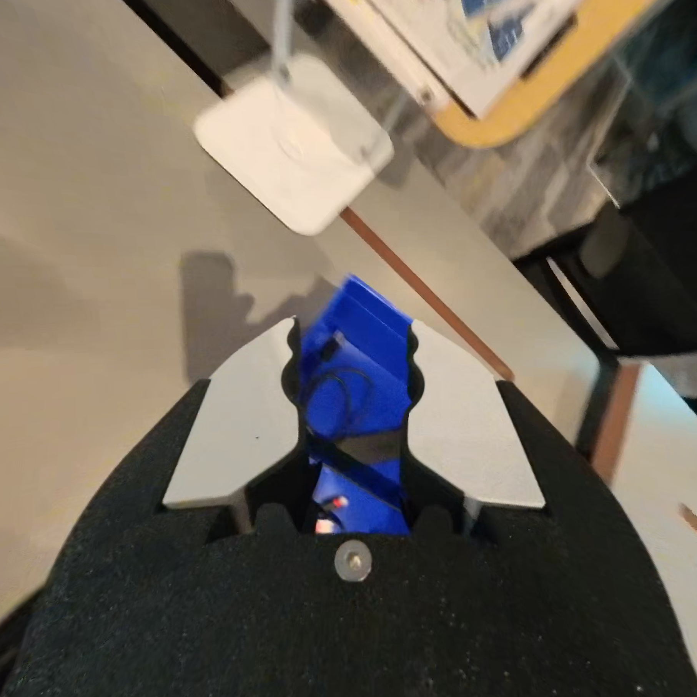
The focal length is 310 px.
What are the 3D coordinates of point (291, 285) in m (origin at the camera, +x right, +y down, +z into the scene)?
(-0.065, -0.072, 0.355)

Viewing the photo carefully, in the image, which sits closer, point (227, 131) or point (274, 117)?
point (227, 131)

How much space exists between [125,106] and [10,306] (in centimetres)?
22.8

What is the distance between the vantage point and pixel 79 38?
0.31 metres

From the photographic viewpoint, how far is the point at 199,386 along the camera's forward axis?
0.09m

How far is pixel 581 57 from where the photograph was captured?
0.21 metres

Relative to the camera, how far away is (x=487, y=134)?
0.873 feet

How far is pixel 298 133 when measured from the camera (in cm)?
37.9

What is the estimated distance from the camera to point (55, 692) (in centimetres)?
3.8

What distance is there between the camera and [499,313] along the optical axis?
1.546 ft

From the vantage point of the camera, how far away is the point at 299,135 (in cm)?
37.9

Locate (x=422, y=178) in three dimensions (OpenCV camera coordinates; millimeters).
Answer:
(111, -254, 460)

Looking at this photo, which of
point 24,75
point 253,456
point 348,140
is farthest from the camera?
point 348,140

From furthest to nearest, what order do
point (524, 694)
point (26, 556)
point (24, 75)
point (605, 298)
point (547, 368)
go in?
point (605, 298) > point (547, 368) > point (24, 75) > point (26, 556) > point (524, 694)

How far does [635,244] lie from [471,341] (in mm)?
684

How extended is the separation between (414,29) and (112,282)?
13.01 inches

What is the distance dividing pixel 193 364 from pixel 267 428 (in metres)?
0.26

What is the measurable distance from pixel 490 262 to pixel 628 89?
11.113 ft

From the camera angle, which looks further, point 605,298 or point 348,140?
point 605,298

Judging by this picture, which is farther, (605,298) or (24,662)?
(605,298)

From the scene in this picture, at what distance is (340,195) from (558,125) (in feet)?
7.86

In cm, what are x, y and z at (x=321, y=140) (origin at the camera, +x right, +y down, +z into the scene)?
(-3.3, -26.2, 39.0)

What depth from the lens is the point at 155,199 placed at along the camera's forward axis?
316 millimetres
